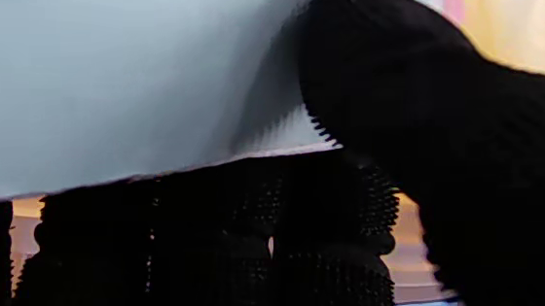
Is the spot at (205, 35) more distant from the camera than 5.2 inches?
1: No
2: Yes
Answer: 1
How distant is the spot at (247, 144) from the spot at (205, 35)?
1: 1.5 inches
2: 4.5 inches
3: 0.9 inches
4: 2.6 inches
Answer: 3
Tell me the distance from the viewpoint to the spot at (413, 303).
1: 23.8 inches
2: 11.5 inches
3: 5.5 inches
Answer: 1
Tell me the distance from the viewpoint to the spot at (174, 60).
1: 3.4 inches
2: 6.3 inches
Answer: 1
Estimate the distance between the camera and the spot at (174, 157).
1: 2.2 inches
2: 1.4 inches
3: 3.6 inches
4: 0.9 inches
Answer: 3
